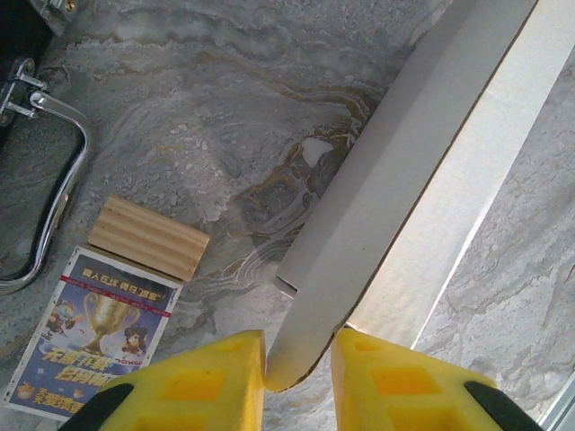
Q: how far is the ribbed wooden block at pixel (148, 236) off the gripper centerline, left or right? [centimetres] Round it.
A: left: 8 cm
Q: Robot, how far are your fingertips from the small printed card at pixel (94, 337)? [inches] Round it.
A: approx. 6 in
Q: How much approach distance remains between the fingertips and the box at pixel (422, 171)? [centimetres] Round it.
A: approx. 3 cm
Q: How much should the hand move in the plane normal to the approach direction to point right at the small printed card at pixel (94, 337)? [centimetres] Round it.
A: left: 11 cm / down: 7 cm
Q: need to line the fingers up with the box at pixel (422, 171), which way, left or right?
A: right
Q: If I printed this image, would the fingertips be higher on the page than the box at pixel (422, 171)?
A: no
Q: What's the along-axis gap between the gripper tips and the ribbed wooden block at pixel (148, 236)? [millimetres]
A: approx. 104 mm
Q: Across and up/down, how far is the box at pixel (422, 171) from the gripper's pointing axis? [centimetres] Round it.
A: right: 4 cm / up: 4 cm
